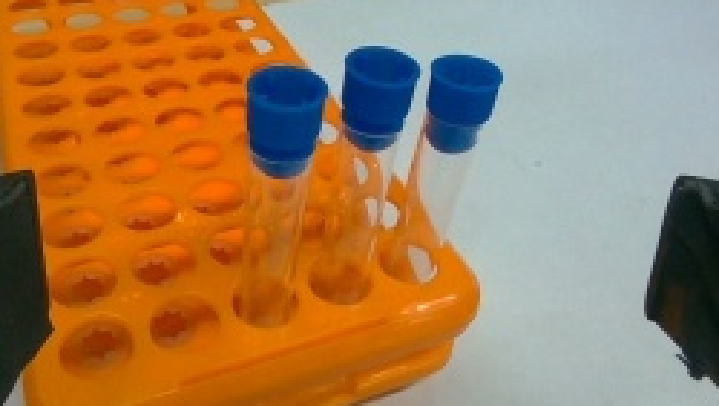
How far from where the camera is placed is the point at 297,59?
269 millimetres

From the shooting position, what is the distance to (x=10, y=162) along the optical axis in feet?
0.642

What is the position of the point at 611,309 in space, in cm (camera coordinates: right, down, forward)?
(9.4, 4.0, 25.1)

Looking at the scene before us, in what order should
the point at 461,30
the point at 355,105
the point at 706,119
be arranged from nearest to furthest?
the point at 355,105 < the point at 706,119 < the point at 461,30

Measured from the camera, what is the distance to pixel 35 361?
0.478 ft

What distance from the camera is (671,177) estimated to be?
12.64 inches

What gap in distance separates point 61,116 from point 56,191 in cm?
3.9

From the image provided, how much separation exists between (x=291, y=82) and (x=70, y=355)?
8.9 cm

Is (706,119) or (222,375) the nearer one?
(222,375)

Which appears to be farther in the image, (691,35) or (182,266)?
(691,35)

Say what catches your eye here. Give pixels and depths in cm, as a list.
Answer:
- orange rack (153,217): 19.1 cm
- capped tubes (375,174): 15.1 cm

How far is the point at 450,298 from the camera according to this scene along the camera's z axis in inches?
7.16

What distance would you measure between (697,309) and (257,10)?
0.258 m

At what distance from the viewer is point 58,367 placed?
0.145 meters

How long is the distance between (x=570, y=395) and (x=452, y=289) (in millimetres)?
69

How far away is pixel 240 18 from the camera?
291 millimetres

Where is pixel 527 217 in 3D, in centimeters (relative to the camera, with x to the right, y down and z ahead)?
(7.3, 0.6, 28.5)

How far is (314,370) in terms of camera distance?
0.165 meters
